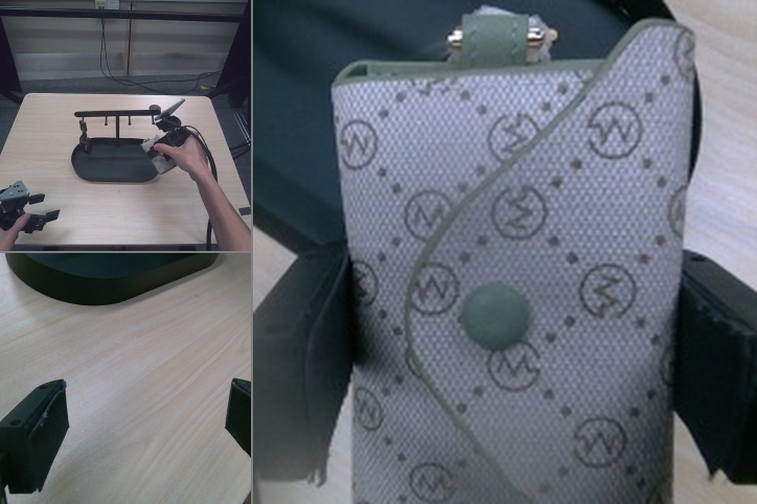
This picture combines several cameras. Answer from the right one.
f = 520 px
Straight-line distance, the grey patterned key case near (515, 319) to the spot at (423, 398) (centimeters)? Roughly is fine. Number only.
2
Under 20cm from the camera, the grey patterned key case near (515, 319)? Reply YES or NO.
YES
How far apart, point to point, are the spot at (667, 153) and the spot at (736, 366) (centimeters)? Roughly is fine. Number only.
3
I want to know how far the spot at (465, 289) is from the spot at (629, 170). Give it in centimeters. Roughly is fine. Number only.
3
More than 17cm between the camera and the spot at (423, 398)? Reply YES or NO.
NO
